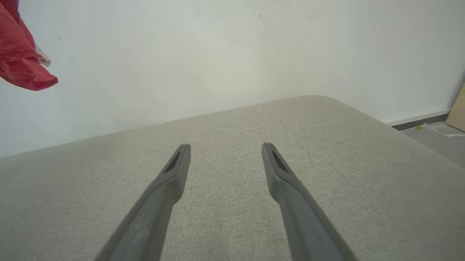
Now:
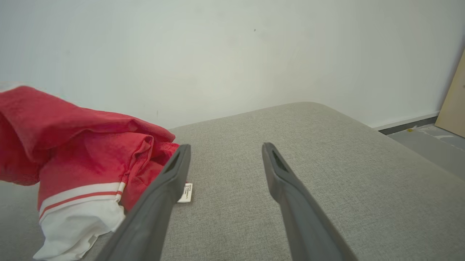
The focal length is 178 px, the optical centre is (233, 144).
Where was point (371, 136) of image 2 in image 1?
[391, 135]
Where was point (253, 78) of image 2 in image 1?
[258, 69]
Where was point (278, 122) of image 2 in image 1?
[286, 117]
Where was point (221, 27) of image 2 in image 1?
[224, 11]
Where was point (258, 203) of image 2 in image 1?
[266, 214]
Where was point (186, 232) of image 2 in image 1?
[182, 246]
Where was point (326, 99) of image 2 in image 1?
[335, 93]
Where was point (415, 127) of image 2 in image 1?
[424, 124]
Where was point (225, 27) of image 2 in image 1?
[229, 11]
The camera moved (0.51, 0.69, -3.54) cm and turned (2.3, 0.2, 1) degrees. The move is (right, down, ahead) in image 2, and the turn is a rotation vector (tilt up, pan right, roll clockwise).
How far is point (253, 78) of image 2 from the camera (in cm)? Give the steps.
Same point in image 1: (258, 69)
Lens distortion: small
Corrected for the turn = (258, 69) rotated by (-2.3, -0.2, -1) degrees = (256, 77)
Disparity in x = 256 − 253 = 3 px, too small to triangulate
Depth by eye ≈ 62.3 cm
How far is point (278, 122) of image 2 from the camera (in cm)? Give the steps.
Same point in image 1: (286, 117)
Lens distortion: small
Corrected for the turn = (286, 117) rotated by (-2.3, -0.2, -1) degrees = (285, 123)
Disparity in x = 285 − 278 = 7 px, too small to triangulate
Depth by eye ≈ 40.1 cm
